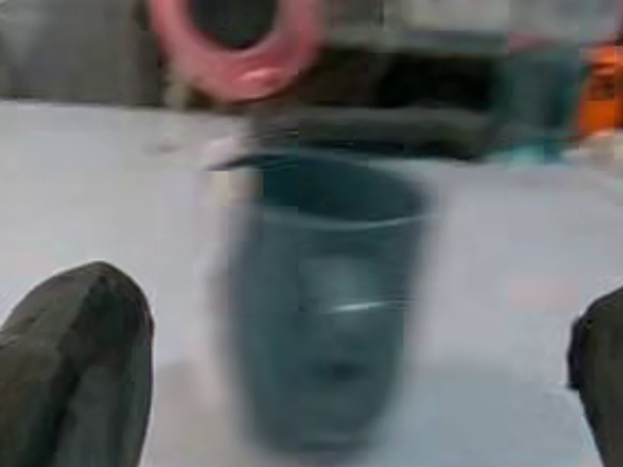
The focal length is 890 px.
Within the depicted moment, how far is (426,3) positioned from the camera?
0.82m

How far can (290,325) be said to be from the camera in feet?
0.90

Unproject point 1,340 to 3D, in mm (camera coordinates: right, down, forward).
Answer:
(-29, 10, 82)

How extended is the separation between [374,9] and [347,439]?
0.60m

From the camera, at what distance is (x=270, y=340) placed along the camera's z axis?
278 millimetres

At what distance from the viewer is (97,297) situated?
89 mm

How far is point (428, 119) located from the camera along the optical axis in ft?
2.40

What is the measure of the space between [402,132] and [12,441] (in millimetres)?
675

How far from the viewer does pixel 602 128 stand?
31.73 inches

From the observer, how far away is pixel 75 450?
0.230 ft

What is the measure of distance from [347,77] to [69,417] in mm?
802

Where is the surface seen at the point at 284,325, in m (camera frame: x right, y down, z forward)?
(-0.009, 0.028, 0.274)

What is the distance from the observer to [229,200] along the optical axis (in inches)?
10.68

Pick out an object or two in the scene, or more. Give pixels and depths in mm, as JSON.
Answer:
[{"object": "dark teal cup", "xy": [323, 294], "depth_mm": 262}]

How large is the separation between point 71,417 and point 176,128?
712 mm
